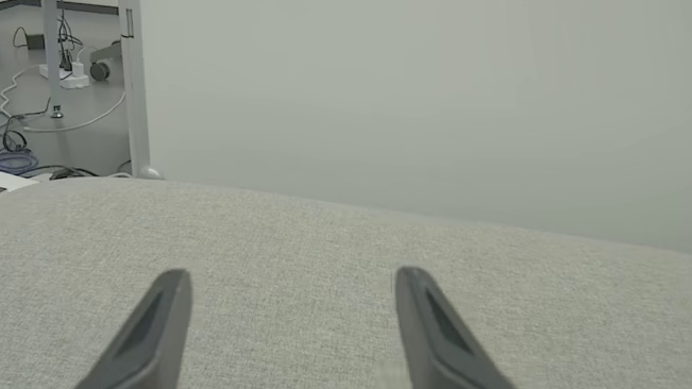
| camera depth of the spot at (93,123) | 5 feet |
| lens-to-spot at (401,6) distance | 2 feet |
| line length the spot at (356,212) to the spot at (88,46) | 7 feet |
| est. distance the spot at (99,55) to the spot at (4,120) | 2 feet |
